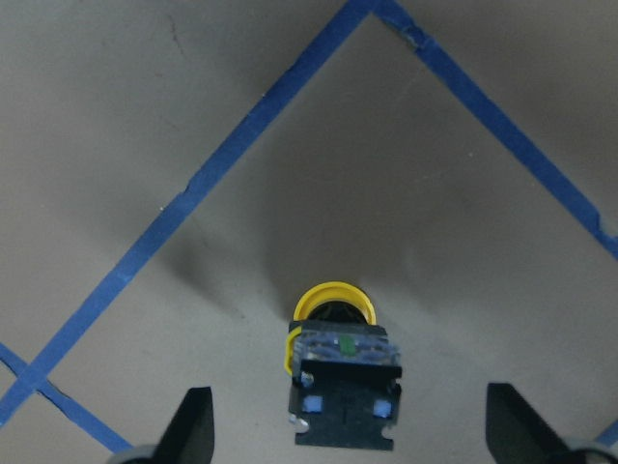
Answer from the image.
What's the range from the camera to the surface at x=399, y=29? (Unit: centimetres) Around 19.1 cm.
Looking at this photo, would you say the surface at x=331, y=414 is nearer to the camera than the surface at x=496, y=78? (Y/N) Y.
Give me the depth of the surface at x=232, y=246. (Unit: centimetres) I'd say 20.6 cm.
